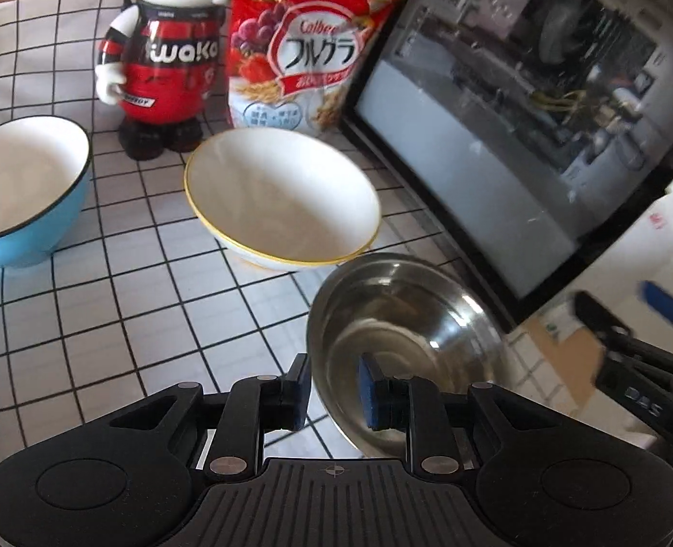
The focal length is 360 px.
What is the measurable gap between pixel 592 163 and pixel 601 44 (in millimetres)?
114

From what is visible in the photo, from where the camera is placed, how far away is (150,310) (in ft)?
0.740

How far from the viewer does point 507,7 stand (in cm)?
25.9

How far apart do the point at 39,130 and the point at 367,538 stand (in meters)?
0.343

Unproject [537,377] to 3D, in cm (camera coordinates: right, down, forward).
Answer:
(20.0, 10.4, 30.9)

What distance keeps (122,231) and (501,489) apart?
293 millimetres

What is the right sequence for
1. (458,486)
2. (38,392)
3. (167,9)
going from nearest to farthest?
(458,486) → (38,392) → (167,9)

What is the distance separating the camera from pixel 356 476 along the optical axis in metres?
0.057

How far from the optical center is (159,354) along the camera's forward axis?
0.210 meters

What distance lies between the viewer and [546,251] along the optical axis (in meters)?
0.306

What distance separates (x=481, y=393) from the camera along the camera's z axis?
0.086 meters

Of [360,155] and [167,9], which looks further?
[360,155]

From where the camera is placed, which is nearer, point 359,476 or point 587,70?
point 359,476

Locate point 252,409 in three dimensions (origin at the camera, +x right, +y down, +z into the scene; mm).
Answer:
(-20, 32, 80)

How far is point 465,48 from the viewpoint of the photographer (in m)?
0.315

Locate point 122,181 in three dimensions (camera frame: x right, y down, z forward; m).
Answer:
(-0.194, -0.084, 0.277)

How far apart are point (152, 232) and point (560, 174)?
361mm

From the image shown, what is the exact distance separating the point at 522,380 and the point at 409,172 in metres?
0.255

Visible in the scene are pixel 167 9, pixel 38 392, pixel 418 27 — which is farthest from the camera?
pixel 418 27

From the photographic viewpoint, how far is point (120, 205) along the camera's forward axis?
26.3 cm

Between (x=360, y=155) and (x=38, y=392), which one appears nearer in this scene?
(x=38, y=392)

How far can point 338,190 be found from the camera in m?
0.309

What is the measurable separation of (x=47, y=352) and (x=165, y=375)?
8.8cm
